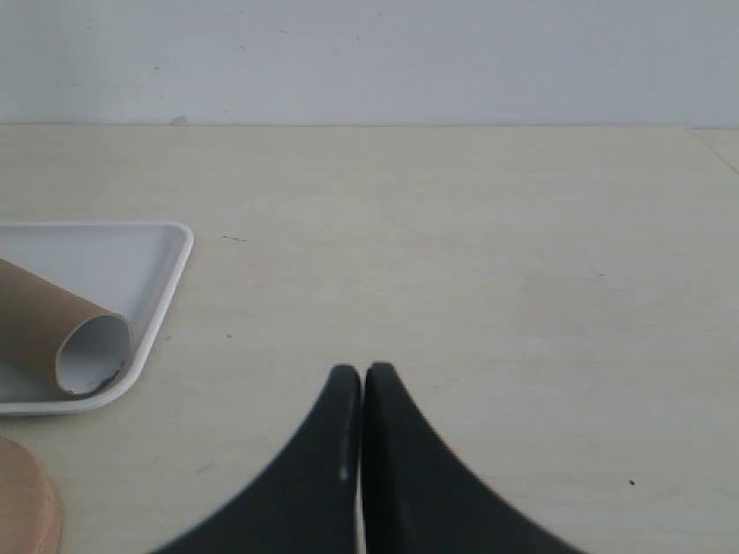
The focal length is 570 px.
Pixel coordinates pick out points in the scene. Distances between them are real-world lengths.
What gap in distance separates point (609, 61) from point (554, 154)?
0.384 feet

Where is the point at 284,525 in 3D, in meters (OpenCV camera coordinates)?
(-0.009, 0.030, 0.063)

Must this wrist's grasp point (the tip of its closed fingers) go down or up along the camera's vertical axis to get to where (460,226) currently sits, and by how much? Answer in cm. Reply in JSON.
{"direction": "up", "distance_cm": 5.4}

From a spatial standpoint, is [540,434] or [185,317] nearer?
[540,434]

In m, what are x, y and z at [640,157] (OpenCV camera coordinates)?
(0.279, -0.098, 0.589)

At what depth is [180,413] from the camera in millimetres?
328

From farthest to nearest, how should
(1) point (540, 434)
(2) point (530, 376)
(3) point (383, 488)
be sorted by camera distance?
(2) point (530, 376), (1) point (540, 434), (3) point (383, 488)

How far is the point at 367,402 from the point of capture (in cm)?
9.9

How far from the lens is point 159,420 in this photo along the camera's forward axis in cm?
32.5

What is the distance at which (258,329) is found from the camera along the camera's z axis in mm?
385

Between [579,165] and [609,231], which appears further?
[579,165]

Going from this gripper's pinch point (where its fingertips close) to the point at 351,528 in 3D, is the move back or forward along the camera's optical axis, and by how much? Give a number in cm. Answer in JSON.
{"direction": "back", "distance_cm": 5.5}

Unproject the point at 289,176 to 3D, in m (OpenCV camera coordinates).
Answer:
(-0.078, -0.076, 0.567)

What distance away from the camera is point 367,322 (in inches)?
15.32

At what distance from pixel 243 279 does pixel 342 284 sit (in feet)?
0.25

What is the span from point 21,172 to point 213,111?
207 mm

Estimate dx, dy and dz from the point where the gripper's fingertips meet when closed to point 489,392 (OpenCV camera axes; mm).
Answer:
(72, 51, 218)

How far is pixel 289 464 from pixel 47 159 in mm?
629

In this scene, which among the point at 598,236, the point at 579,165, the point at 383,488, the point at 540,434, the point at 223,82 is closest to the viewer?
the point at 383,488

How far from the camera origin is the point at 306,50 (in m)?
0.62

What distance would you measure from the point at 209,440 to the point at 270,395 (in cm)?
4.2

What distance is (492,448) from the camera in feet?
1.01

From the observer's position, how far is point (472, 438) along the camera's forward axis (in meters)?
0.31

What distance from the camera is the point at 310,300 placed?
1.343ft

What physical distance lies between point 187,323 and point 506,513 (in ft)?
1.15

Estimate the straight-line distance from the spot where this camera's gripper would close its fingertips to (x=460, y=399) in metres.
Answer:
0.23

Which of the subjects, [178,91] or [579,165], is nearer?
[579,165]
